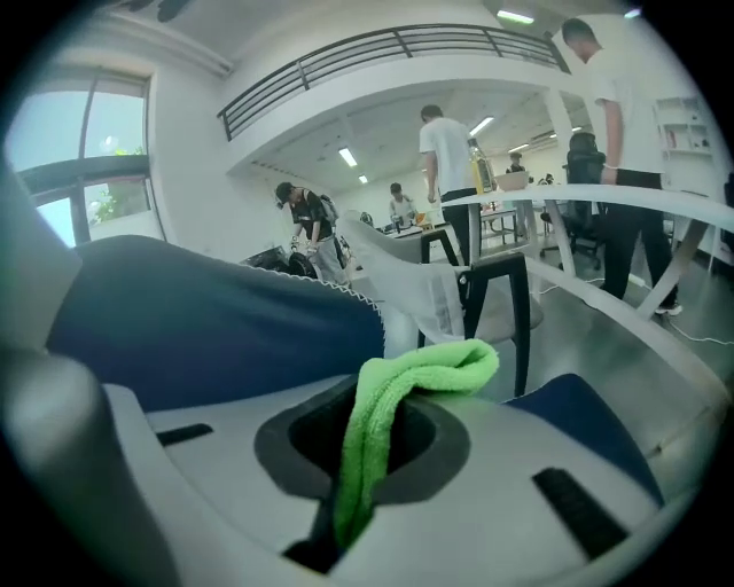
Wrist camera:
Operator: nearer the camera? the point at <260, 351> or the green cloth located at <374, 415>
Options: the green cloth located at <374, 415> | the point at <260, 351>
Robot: the green cloth located at <374, 415>
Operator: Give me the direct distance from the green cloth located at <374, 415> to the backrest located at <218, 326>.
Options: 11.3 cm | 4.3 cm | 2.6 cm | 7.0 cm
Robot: 11.3 cm
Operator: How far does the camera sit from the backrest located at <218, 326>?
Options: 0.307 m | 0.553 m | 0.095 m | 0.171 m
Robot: 0.095 m
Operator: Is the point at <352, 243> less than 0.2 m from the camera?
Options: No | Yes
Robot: No
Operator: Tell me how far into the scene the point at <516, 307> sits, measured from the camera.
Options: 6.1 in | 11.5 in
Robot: 11.5 in
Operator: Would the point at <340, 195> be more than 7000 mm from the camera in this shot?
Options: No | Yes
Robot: No
